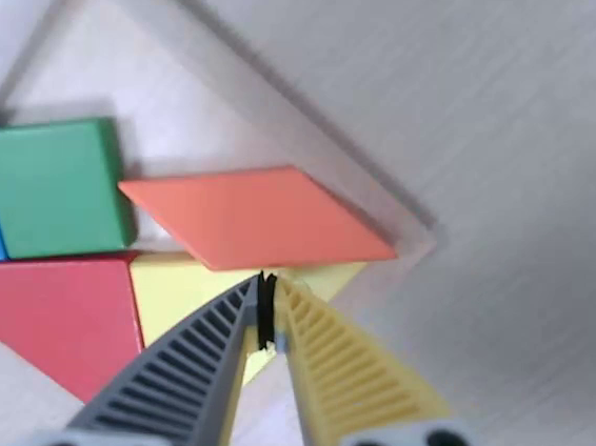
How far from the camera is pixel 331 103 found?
0.126m

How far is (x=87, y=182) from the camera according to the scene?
12.8 centimetres

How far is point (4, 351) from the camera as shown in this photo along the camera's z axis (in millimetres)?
155

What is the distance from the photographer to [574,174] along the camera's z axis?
130 millimetres

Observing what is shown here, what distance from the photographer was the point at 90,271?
0.448 ft

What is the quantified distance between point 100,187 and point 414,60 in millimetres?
89

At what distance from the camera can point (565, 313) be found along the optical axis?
0.468 feet

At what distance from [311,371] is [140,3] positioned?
9.8 centimetres

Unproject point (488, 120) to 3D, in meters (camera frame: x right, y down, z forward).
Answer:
(0.050, -0.027, 0.126)

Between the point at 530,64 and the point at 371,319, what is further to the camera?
the point at 371,319

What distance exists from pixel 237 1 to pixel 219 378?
0.089 meters

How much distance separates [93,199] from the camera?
12.9 cm

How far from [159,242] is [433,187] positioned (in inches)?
3.14

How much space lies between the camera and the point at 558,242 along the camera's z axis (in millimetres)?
136

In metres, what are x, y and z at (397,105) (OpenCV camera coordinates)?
(0.026, -0.031, 0.126)

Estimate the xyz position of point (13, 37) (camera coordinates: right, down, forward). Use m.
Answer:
(-0.074, -0.049, 0.124)

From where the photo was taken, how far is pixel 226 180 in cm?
12.7

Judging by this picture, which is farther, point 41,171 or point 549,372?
point 549,372

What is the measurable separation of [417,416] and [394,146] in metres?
0.071

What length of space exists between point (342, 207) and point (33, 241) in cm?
8.7
